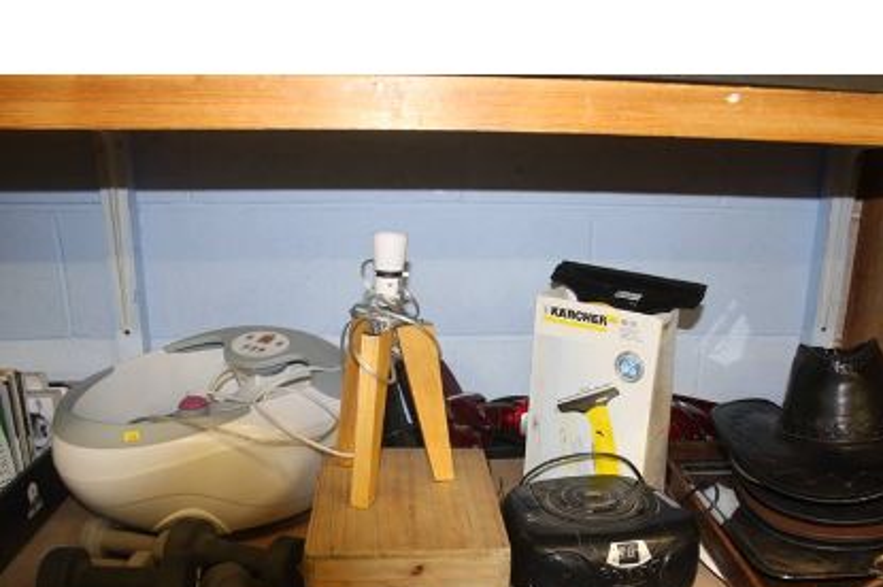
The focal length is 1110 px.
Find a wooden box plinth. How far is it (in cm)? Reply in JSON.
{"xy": [407, 551], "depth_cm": 127.5}
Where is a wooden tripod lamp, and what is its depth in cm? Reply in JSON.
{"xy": [375, 371], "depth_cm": 134.8}
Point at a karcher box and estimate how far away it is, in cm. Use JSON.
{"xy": [601, 386], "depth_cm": 154.3}
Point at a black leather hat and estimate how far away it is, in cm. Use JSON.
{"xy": [837, 430], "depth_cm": 149.2}
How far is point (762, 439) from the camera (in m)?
1.549
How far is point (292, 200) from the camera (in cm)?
176.8
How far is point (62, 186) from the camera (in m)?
1.728
